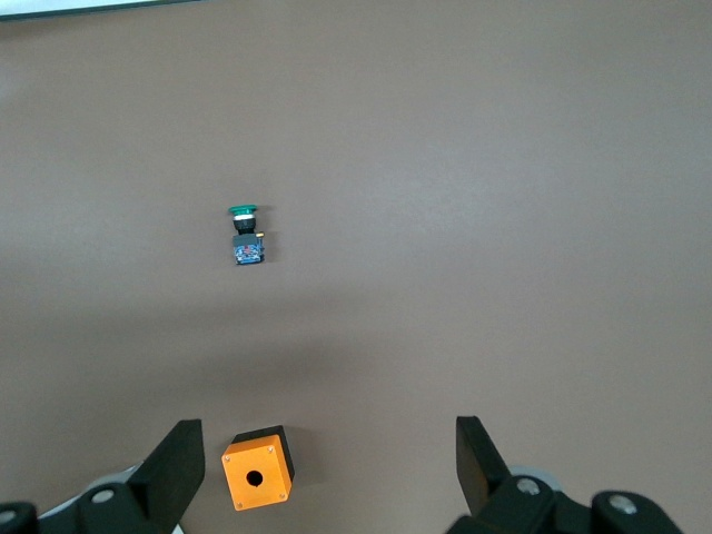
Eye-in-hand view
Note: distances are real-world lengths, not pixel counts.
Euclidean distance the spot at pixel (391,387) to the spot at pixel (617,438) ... 34 cm
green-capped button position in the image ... (245,234)
